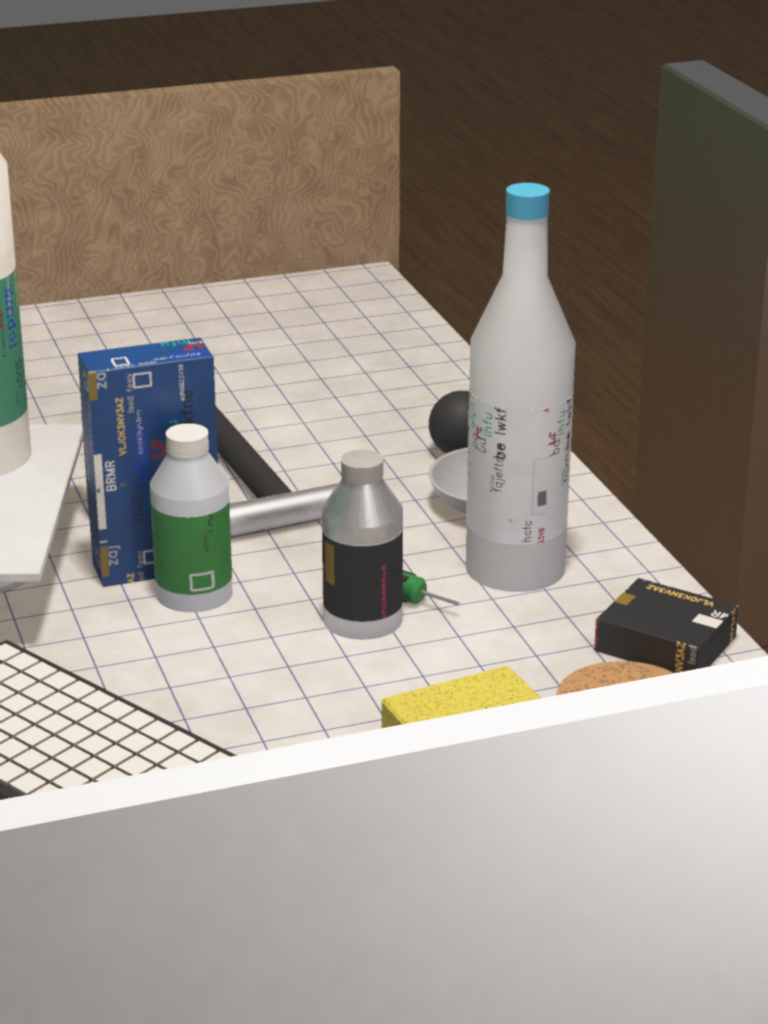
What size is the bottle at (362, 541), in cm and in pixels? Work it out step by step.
Physical size ≈ 13.8 cm
Opposite edges: (362, 450), (362, 639)
Size in the image = 639 - 450 = 189 px
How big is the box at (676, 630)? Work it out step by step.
Physical size ≈ 9.2 cm
Opposite edges: (604, 611), (728, 645)
Size in the image = √((728 - 604)² + (645 - 611)²) = 129 px
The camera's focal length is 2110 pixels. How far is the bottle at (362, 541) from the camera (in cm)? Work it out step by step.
Depth = focal length × physical size / size in the image = 2110 × 13.8 / 189 = 154.1 cm
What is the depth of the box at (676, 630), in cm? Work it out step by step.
Depth = focal length × physical size / size in the image = 2110 × 9.2 / 129 = 150.5 cm
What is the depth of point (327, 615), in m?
1.527
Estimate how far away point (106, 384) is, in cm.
151.4
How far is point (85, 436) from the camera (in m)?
1.559
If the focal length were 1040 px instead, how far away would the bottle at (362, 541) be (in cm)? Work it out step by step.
Depth = focal length × physical size / size in the image = 1040 × 13.8 / 189 = 75.9 cm
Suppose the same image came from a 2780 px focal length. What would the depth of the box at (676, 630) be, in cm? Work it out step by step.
Depth = focal length × physical size / size in the image = 2780 × 9.2 / 129 = 198.3 cm
